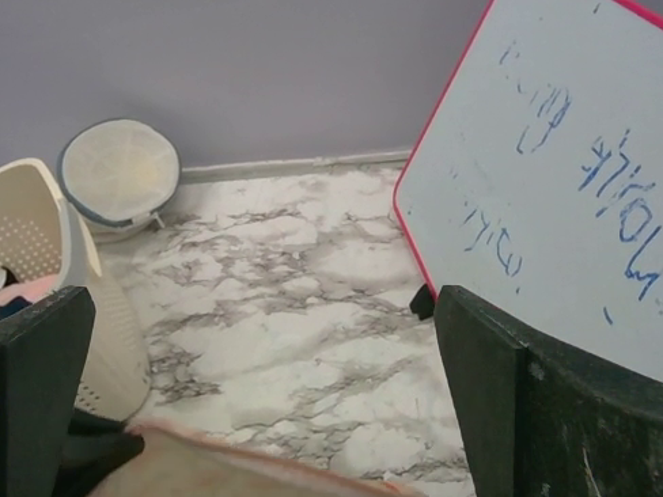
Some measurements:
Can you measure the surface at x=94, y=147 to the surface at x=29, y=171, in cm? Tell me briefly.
Around 15.8cm.
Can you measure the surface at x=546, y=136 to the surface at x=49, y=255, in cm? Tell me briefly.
Around 56.6cm.
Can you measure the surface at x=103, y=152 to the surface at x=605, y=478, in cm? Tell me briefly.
Around 78.9cm.
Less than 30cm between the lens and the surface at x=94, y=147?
No.
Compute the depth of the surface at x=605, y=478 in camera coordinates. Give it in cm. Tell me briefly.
Estimated at 7.5cm.
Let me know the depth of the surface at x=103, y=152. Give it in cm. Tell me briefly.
76.9cm, roughly.
